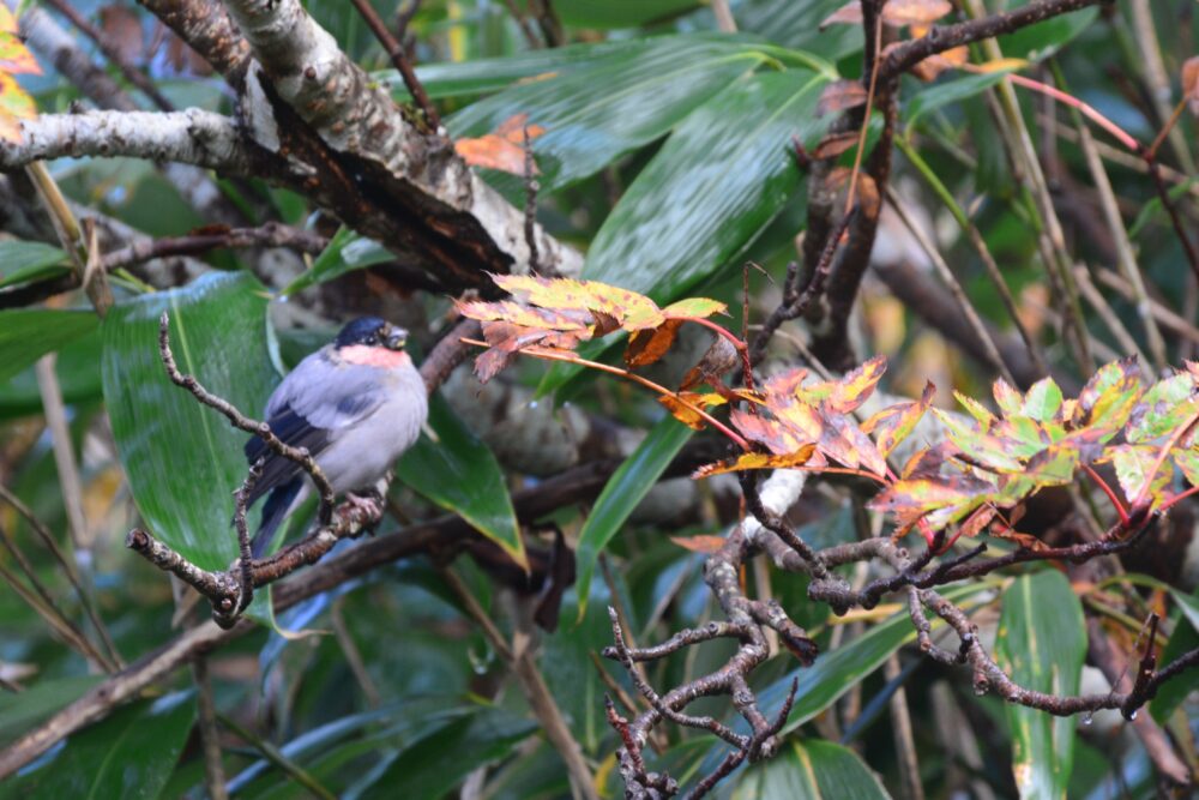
Comparing the knobby twig cluster at (245,566) with the long green leaf blade at (174,422), the nearer to the camera is the knobby twig cluster.
Looking through the camera, the green bamboo leaf at (612,103) is about 111.6 centimeters away.
The distance between the lens and the bird at (338,420) is 114.4 centimeters.
Along the camera's viewing axis, the spot at (194,503) is 100.0 centimeters out.
